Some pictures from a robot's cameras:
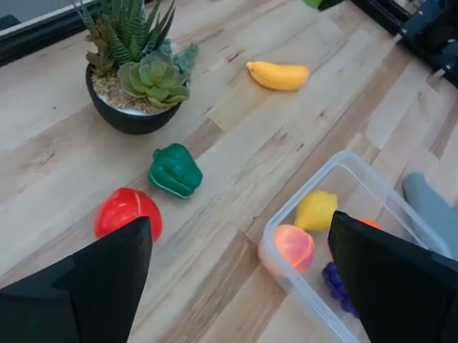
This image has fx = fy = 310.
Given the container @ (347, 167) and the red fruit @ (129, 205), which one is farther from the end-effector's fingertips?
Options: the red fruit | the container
the container
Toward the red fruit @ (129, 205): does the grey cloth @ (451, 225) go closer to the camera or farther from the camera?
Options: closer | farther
closer
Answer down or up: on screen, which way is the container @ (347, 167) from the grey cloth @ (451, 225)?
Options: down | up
up
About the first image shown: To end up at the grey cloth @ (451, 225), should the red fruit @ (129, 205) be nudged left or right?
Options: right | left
right
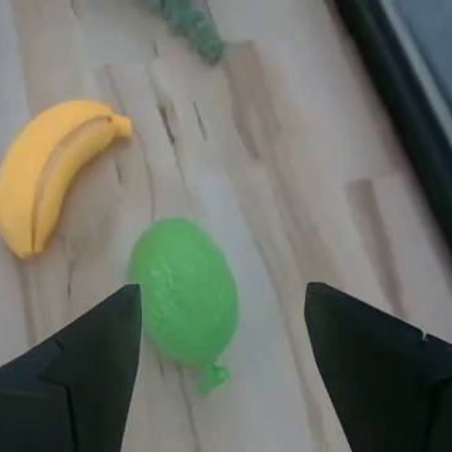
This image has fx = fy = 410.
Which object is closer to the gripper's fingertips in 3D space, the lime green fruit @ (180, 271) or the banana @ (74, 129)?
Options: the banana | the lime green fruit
the lime green fruit
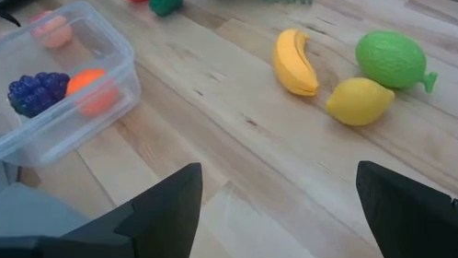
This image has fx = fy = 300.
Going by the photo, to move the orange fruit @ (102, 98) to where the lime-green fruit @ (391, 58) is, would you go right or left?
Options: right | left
right
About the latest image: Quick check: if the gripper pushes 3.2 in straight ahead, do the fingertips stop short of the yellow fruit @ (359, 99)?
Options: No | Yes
Yes
